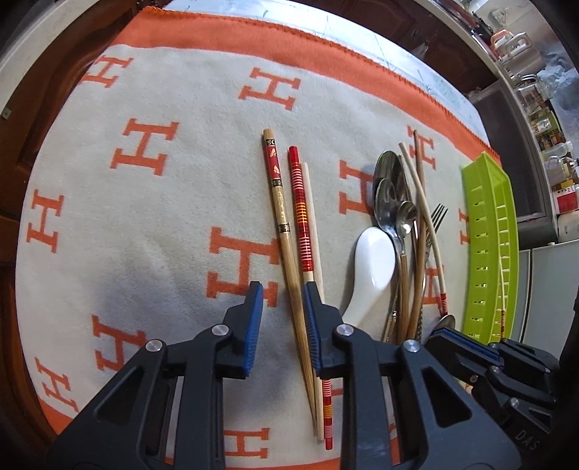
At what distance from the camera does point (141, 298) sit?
0.11 metres

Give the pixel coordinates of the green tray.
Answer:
(488, 245)

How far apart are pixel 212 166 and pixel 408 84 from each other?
0.897 ft

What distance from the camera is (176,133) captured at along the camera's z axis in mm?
133

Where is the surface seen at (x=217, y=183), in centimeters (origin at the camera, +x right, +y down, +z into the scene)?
(-4.2, -2.8, 13.5)

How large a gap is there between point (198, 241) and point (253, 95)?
119 mm

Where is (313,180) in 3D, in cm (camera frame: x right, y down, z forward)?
(2.1, -3.3, 15.3)

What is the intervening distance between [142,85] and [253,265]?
17.2 centimetres

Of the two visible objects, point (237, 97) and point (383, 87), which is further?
point (383, 87)

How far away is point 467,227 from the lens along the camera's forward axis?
7.97 inches

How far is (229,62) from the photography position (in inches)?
6.02

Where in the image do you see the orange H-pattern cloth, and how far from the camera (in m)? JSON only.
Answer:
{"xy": [144, 202], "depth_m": 0.121}

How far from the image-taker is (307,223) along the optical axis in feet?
0.47

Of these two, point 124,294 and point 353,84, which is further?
point 353,84

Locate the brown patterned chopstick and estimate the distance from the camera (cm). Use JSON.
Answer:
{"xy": [285, 249], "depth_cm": 13.7}

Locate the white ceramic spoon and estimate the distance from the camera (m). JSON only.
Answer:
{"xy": [373, 268], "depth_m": 0.138}

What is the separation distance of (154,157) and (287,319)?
0.452 ft

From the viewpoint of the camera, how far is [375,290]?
13.4 centimetres

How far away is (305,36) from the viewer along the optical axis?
184 millimetres

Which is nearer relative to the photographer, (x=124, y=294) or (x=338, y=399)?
(x=124, y=294)

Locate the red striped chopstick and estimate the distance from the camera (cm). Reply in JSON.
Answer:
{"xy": [300, 221], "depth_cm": 14.1}

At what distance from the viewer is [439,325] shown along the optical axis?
15.4 cm
